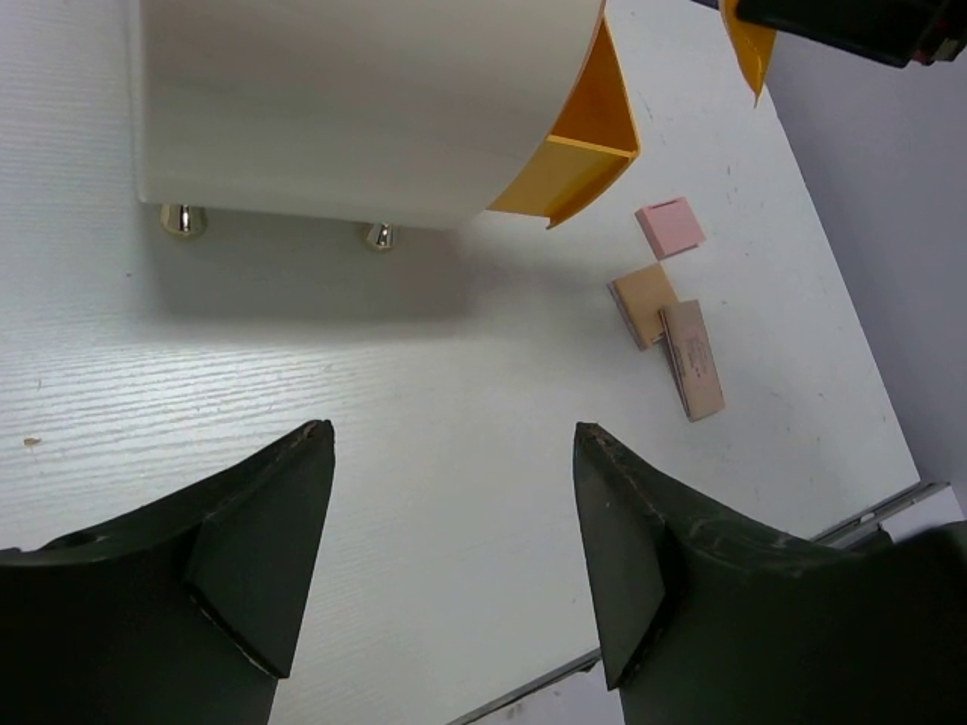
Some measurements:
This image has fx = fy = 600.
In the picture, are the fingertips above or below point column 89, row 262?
In the picture, the fingertips are below point column 89, row 262.

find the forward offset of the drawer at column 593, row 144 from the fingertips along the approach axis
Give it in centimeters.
Roughly 19.5 centimeters ahead of the tips.

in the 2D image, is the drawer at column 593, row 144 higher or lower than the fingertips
In the 2D image, the drawer at column 593, row 144 appears higher than the fingertips.

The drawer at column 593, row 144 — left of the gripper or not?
no

